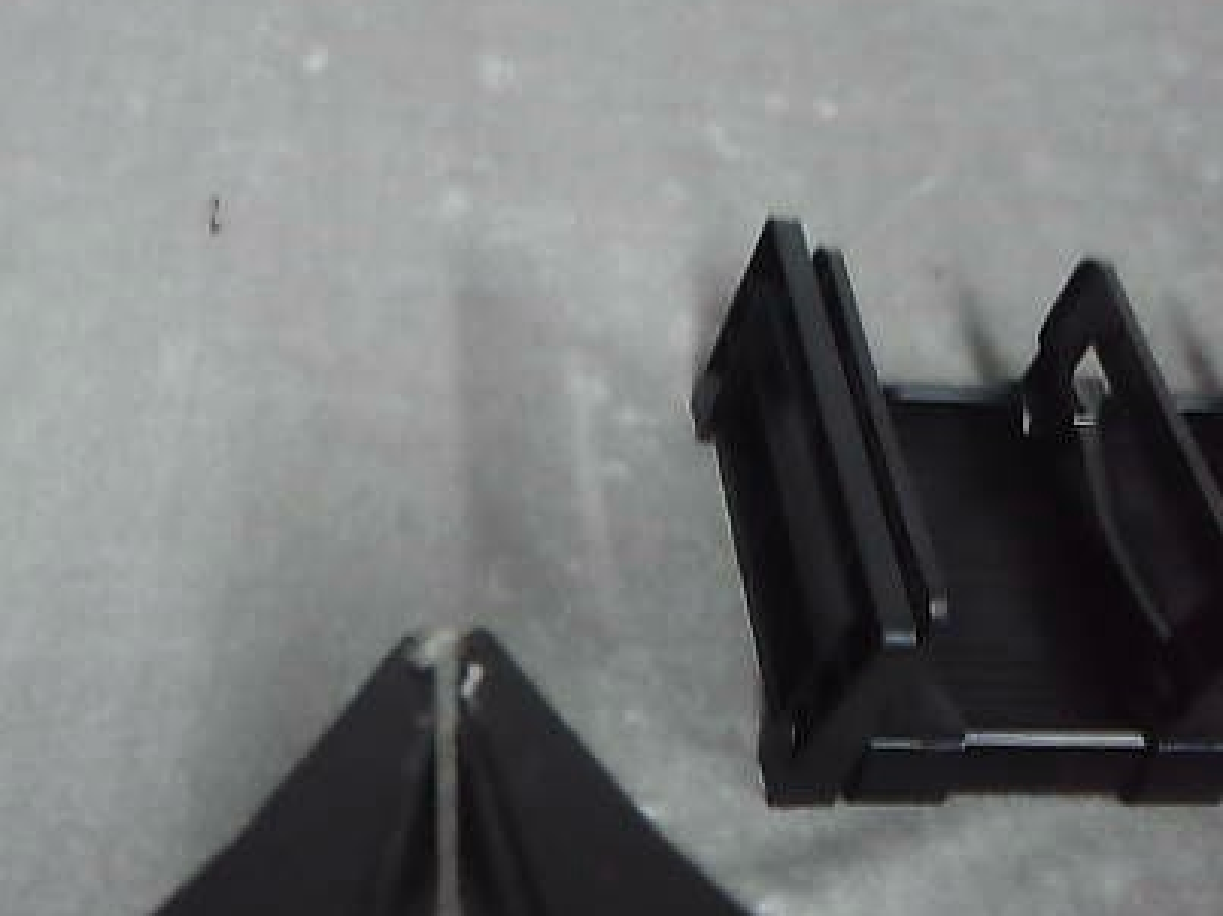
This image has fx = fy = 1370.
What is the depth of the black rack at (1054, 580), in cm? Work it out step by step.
Actual span ~ 12.4 cm
Edge pixels: (1045, 323), (1045, 790)
Span in the image = 790 - 323 = 467 px
Distance = focal length * actual span / span in the image = 1370 * 12.4 / 467 = 36.4 cm
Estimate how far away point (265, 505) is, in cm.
36.7
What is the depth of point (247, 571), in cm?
35.3
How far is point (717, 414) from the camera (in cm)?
38.9
